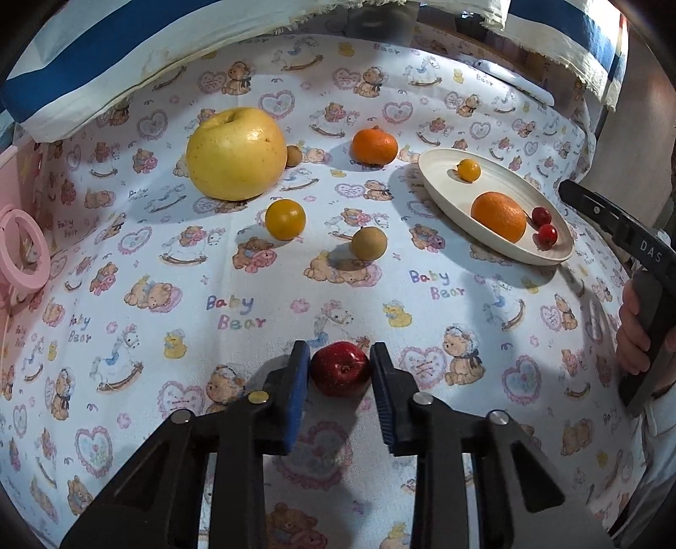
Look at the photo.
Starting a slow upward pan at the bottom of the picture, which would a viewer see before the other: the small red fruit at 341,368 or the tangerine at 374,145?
The small red fruit
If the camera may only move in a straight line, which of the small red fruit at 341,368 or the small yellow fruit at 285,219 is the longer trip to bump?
The small yellow fruit
